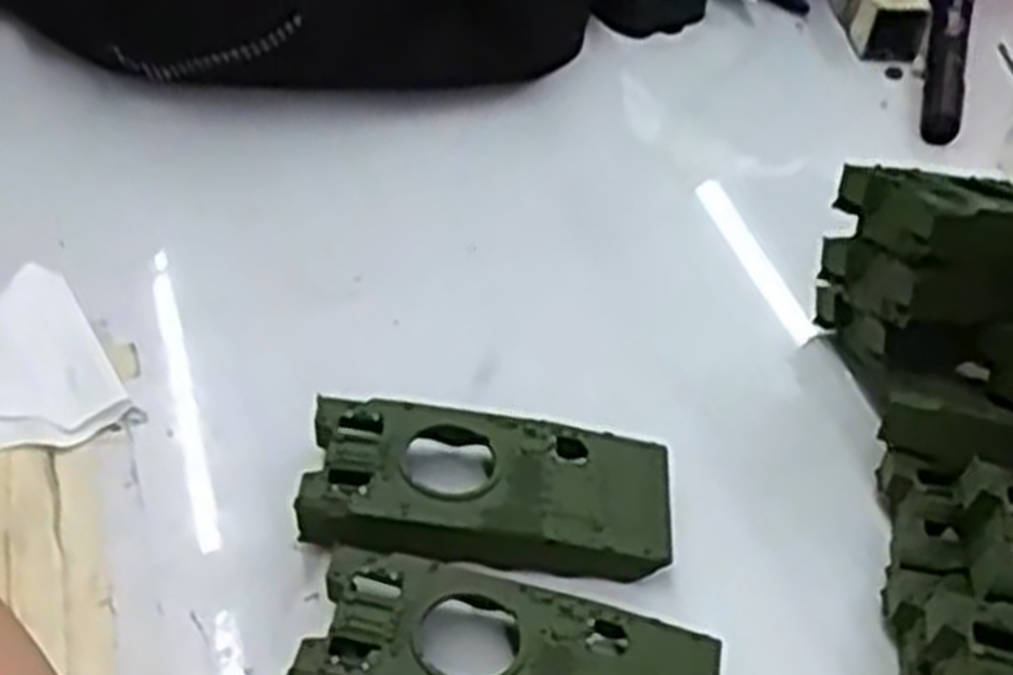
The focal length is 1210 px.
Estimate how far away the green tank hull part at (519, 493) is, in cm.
34.7
